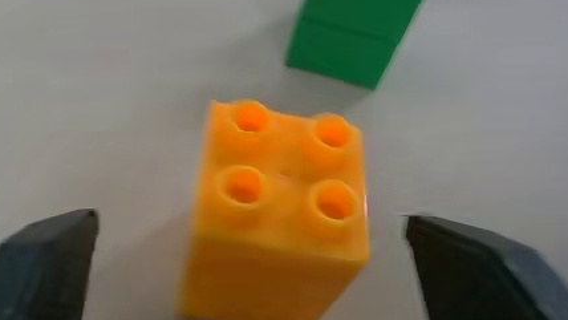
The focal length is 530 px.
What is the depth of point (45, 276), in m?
0.071
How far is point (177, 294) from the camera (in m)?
0.122
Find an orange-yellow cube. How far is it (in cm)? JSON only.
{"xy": [279, 242], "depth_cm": 9.2}
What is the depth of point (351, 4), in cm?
15.4
